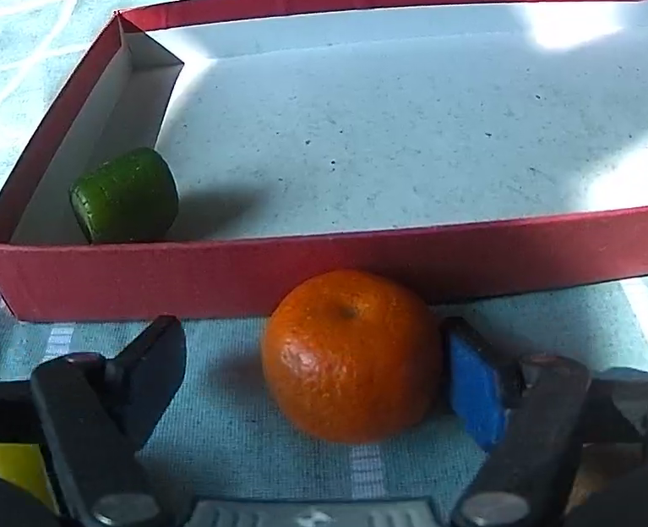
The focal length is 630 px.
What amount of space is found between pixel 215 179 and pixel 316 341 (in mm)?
114

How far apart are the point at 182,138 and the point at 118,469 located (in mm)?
208

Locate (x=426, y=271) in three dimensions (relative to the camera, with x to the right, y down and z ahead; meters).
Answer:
(0.028, 0.003, 0.171)

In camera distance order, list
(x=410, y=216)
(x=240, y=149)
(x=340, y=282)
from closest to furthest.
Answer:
(x=340, y=282) → (x=410, y=216) → (x=240, y=149)

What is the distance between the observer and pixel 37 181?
8.16 inches

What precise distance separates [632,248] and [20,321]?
0.19 m

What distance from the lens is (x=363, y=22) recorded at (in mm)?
307

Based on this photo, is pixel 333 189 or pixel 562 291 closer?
pixel 562 291

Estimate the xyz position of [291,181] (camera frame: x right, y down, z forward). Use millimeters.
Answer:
(-12, -30, 231)

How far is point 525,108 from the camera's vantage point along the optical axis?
0.26m

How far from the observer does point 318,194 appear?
0.22 m

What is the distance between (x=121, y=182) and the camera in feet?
0.62

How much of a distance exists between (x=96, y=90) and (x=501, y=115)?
18.1cm

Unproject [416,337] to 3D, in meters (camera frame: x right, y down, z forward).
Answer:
(0.021, 0.017, 0.143)

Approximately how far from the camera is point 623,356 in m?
0.16

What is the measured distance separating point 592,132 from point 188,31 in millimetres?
207

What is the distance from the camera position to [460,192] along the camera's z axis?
0.723ft

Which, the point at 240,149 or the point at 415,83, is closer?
the point at 240,149

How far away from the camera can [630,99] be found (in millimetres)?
257

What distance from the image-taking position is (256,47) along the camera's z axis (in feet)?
1.03

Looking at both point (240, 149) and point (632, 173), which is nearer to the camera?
point (632, 173)

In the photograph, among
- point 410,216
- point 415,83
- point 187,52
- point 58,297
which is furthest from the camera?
point 187,52

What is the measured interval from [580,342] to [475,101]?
133mm
